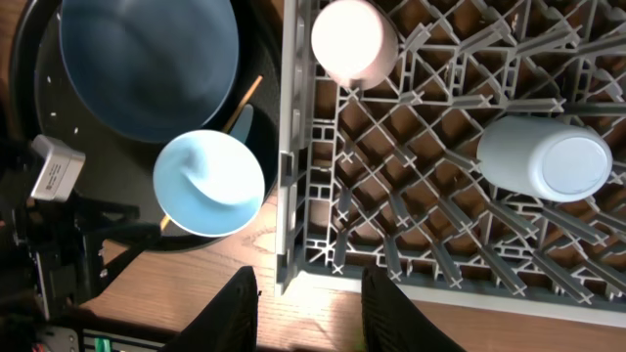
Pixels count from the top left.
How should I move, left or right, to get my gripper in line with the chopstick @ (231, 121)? left
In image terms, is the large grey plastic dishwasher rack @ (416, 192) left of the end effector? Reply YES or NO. NO
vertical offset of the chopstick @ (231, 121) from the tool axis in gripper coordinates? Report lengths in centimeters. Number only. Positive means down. 2.7
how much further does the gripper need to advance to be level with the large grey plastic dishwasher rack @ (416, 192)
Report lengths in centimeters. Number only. 24.7
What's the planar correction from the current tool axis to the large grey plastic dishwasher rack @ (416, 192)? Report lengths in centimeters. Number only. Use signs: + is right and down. 11.8, 9.6
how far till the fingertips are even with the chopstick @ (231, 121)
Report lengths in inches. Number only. 11.5
